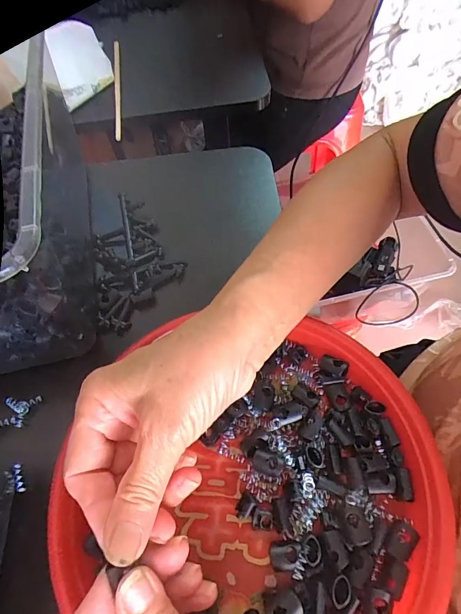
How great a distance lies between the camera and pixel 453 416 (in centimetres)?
26.8

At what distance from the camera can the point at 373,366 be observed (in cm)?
25.9

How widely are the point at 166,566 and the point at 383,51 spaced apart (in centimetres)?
191.4

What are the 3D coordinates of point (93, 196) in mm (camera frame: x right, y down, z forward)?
(-146, -118, 386)

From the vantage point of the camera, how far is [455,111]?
0.767ft

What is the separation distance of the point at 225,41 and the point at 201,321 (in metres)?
0.81

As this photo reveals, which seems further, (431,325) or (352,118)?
(431,325)

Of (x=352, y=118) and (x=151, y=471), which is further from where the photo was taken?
(x=352, y=118)

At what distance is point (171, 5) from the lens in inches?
23.52

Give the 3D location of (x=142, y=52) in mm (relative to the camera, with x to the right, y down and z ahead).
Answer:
(-176, -507, 722)

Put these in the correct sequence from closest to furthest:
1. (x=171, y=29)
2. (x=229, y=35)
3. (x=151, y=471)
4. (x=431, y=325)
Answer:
(x=151, y=471) < (x=171, y=29) < (x=229, y=35) < (x=431, y=325)

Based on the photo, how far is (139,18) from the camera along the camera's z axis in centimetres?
63.7

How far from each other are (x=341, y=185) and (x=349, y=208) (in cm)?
2.2

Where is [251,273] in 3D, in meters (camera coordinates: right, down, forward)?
(0.012, -0.019, 0.205)

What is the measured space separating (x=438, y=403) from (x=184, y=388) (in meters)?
0.23

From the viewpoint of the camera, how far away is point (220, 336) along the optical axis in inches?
7.09

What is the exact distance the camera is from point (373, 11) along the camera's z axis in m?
0.66

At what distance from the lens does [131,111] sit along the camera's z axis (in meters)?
0.89

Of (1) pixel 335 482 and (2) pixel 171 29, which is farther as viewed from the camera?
(2) pixel 171 29

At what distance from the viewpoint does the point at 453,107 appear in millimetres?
236

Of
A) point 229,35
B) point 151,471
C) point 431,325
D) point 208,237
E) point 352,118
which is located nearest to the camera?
point 151,471

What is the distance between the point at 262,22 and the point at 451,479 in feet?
2.46

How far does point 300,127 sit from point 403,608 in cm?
81.5
